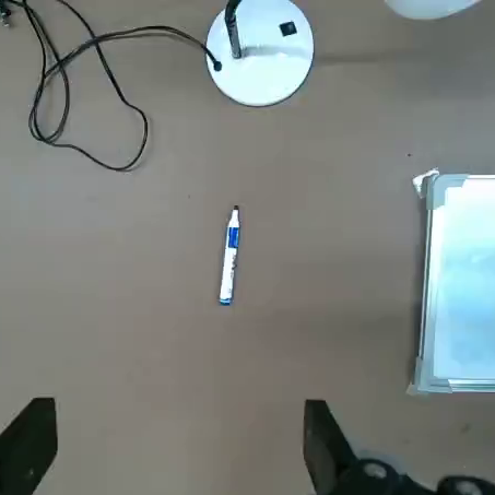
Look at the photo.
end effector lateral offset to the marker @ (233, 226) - Right 3.9 centimeters
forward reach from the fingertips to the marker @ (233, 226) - 43.1 centimeters
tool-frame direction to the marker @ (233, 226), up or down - Up
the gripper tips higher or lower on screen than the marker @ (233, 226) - Lower
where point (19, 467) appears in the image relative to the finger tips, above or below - Below
